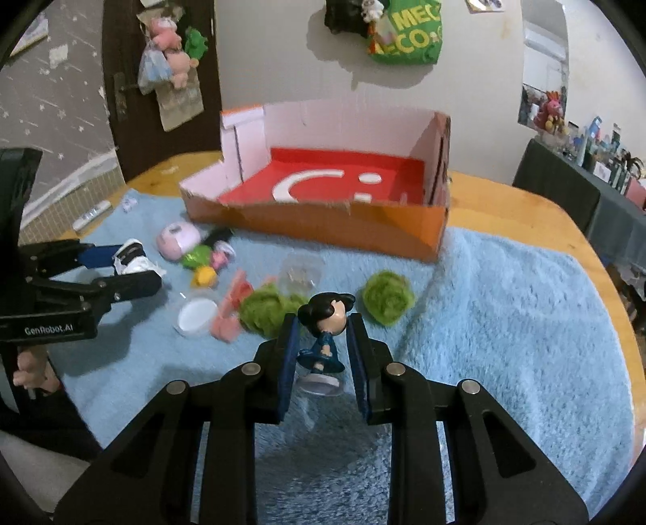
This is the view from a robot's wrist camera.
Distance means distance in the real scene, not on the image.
How far is the spot at (455, 292) away from the spot at (217, 166)?
31.0 cm

Guess how far the spot at (157, 368) is from the lens.
13.0 cm

In three-dimensional space, how far apart are the spot at (398, 282) and the spot at (157, 368)?
17.3 cm

How far is the spot at (332, 231) from me, looking through this camera?
20.7 cm

How far is the spot at (332, 231) away from the spot at (324, 261)?
2.5 cm

Is the spot at (398, 282) less than 20 cm away from where the picture was taken? (Y/N)
Y

